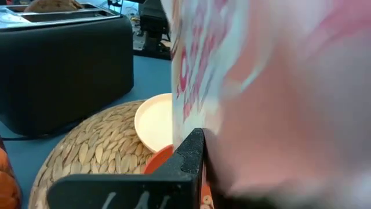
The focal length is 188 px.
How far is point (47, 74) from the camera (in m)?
0.270
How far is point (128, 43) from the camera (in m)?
0.374
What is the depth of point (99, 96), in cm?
37.1
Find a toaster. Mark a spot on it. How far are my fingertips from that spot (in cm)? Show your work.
Where the fingertips would meet: pixel (204, 138), depth ≈ 11.0 cm
Toaster: pixel (64, 65), depth ≈ 28.5 cm
Forward = object depth − fingertip depth = 28.5 − 11.0 = 17.5 cm
Right of the fingertips ≈ -19.8 cm
Down from the fingertips ≈ -8.2 cm
Total distance = √(forward² + right² + down²) = √(17.5² + (-19.8)² + (-8.2)²) = 27.7 cm
